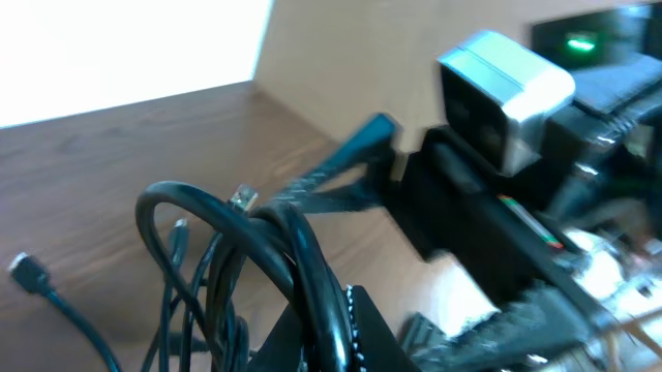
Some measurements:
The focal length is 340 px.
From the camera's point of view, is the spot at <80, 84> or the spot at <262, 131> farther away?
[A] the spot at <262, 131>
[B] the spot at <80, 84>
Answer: A
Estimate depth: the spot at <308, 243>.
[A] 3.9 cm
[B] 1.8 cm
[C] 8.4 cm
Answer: C
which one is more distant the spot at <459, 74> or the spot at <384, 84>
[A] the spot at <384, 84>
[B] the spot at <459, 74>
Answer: A
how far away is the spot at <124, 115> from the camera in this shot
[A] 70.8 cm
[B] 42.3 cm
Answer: A
